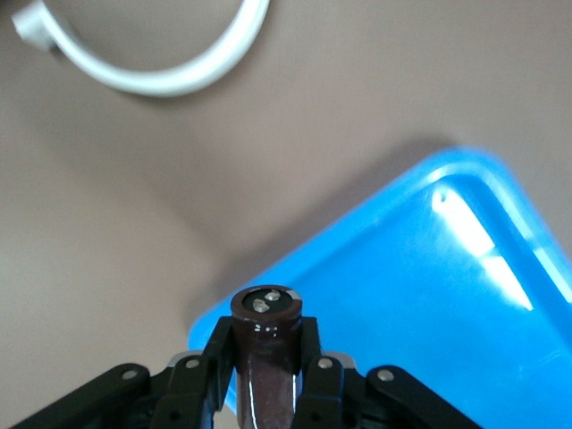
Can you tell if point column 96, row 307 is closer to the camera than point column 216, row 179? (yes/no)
no

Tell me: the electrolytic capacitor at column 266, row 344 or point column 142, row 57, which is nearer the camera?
the electrolytic capacitor at column 266, row 344

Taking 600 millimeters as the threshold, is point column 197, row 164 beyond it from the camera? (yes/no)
no

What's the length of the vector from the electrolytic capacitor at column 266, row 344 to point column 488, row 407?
244 millimeters

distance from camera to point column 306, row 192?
257 millimeters

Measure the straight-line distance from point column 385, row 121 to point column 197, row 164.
140 millimeters

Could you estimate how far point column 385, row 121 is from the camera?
239 millimeters

